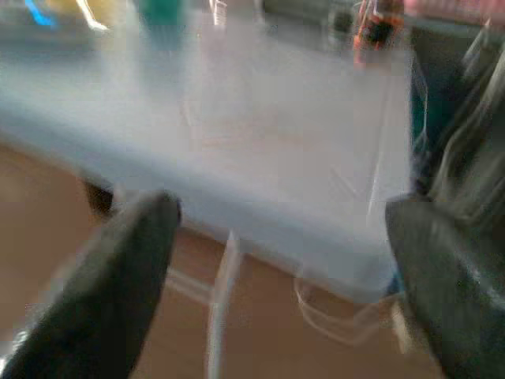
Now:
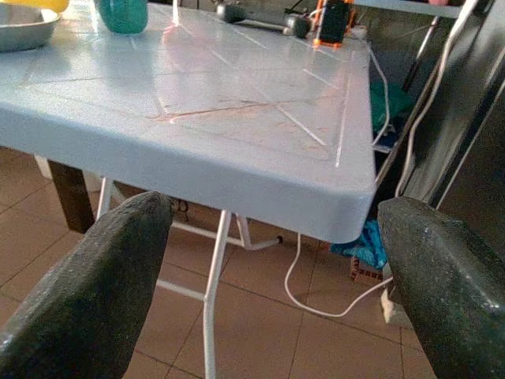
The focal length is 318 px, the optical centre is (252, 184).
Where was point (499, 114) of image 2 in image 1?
out of view
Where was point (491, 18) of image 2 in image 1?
out of view
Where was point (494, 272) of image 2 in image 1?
on the gripper
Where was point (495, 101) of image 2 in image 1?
out of view
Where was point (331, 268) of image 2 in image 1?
hidden
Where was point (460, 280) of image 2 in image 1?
on the gripper
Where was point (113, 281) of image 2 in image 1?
on the gripper
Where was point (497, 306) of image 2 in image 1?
on the gripper
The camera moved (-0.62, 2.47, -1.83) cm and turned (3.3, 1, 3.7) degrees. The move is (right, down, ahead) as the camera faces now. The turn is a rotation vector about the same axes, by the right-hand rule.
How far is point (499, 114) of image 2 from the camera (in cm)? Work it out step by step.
Match in image 1: out of view, so can't triangulate
Depth by eye ≈ 61.0 cm
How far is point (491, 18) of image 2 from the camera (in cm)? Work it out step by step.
Match in image 1: out of view, so can't triangulate
Depth by eye ≈ 68.4 cm
